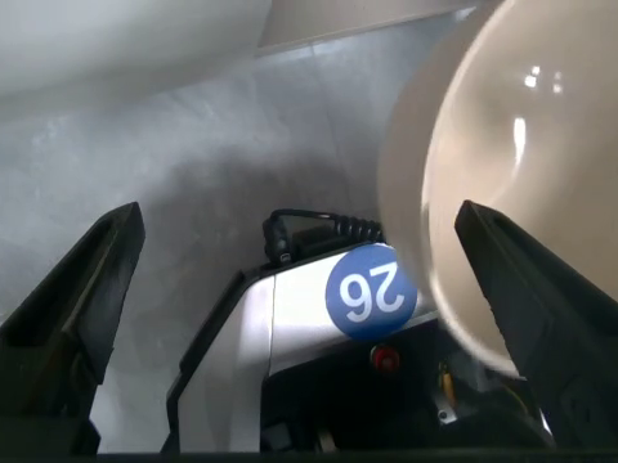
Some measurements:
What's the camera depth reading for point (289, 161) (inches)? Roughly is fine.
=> 24 inches
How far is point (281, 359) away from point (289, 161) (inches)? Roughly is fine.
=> 12 inches
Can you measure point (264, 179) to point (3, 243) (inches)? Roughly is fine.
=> 14 inches
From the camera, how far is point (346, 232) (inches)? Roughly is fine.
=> 16 inches
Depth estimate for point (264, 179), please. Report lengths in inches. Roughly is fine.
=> 24 inches
